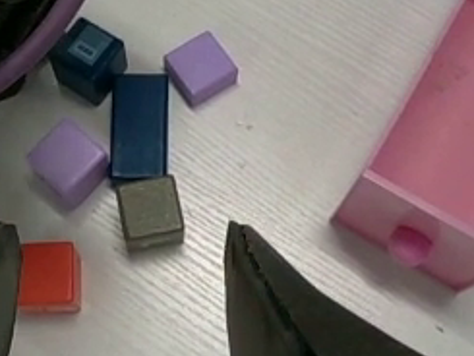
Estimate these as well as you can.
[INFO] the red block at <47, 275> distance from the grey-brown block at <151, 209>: 59mm.
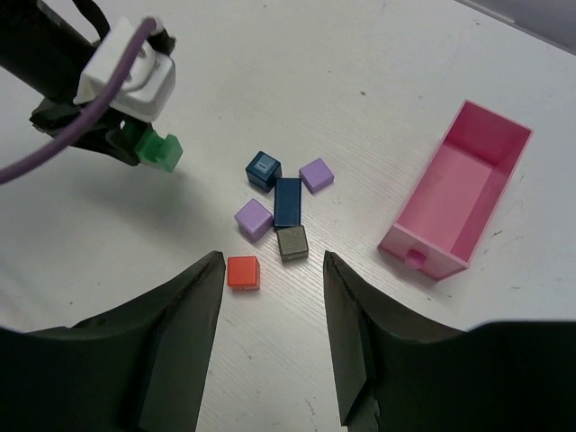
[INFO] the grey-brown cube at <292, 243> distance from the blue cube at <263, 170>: 90mm.
